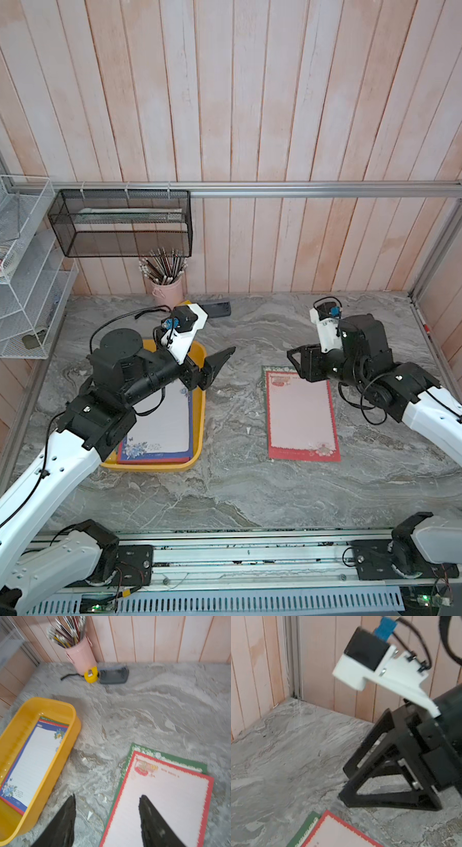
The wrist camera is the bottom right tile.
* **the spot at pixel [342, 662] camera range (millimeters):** 245
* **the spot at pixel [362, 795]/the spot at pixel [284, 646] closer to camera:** spot at pixel [362, 795]
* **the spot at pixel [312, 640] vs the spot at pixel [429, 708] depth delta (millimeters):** 570
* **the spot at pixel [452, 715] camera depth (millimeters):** 244
